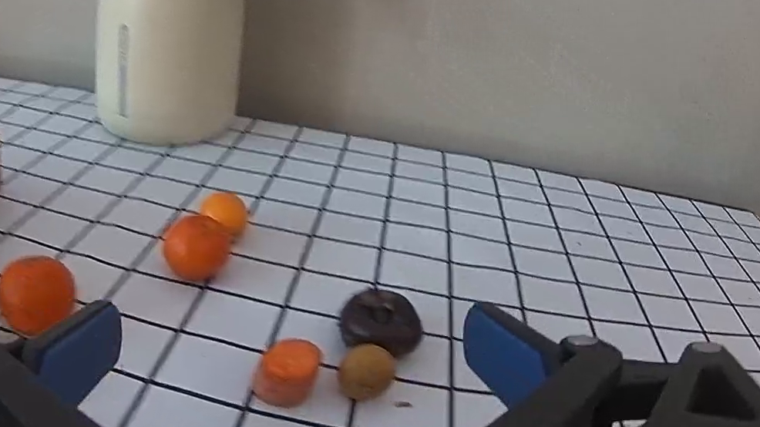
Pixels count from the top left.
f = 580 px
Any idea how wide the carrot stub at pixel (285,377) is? 2.6 centimetres
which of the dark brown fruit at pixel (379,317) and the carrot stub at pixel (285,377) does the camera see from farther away the dark brown fruit
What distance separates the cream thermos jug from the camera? 45.5 centimetres
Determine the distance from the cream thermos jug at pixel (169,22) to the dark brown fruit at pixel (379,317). 30.0 centimetres
